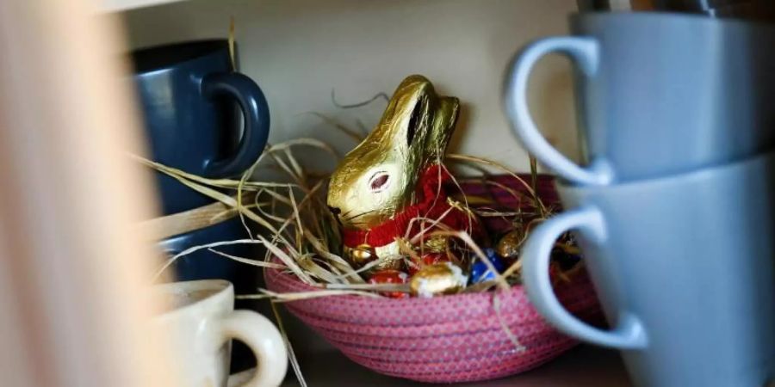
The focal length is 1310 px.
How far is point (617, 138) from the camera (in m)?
0.62
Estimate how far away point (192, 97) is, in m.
0.79
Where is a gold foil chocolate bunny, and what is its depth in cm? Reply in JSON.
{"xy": [399, 180], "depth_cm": 77.9}
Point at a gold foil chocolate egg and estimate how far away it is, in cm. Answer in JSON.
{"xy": [437, 280], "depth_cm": 71.4}
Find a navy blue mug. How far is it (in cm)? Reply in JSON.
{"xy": [197, 115], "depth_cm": 79.5}
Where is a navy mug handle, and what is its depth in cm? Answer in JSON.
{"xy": [251, 120], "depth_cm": 79.2}
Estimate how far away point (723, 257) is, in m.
0.63
